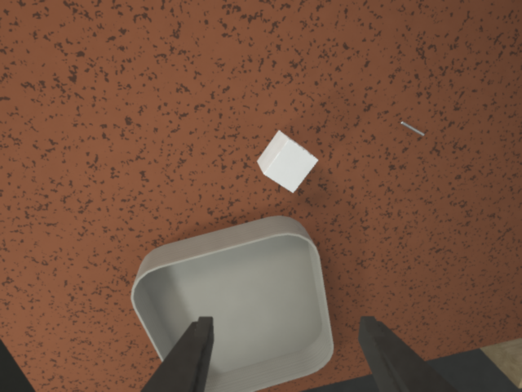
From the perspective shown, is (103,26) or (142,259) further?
(142,259)

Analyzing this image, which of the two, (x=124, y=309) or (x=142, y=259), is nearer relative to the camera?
(x=142, y=259)

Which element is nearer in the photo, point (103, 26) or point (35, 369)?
point (103, 26)

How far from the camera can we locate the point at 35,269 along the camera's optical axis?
1.112ft

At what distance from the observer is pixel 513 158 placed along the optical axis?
0.382 metres

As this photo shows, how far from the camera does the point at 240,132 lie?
1.033 feet

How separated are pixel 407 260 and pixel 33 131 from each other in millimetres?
471

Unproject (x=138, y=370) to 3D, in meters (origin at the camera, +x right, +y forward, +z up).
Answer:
(-0.174, 0.424, -0.249)

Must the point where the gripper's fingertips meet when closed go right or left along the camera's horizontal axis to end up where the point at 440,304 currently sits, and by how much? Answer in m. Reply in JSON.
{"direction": "right", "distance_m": 0.273}

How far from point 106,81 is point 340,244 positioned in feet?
1.060

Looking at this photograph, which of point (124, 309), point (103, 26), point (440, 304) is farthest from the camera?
point (440, 304)

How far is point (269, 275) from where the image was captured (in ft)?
1.278

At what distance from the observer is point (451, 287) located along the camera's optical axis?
45.7 cm

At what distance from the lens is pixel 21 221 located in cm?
31.5

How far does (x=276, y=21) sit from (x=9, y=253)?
14.61 inches

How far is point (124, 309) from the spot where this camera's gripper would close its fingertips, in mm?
341

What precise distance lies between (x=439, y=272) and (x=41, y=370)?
57.0cm

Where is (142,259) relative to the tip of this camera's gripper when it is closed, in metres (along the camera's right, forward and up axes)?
(-0.150, 0.248, -0.028)

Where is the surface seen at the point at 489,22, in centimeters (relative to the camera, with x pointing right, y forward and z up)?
(23.9, 31.0, 18.1)

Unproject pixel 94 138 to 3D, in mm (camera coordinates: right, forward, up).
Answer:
(-165, 295, 56)

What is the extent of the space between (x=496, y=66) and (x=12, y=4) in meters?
0.474

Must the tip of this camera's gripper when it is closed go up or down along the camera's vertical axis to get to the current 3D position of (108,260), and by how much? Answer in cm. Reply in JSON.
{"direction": "down", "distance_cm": 2.7}

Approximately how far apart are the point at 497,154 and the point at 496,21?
6.06 inches

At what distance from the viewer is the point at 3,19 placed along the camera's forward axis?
24.8 cm

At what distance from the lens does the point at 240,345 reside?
0.430 meters

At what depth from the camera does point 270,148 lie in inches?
12.20

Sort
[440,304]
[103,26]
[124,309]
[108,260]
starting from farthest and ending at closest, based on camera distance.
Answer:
[440,304] > [124,309] > [108,260] > [103,26]
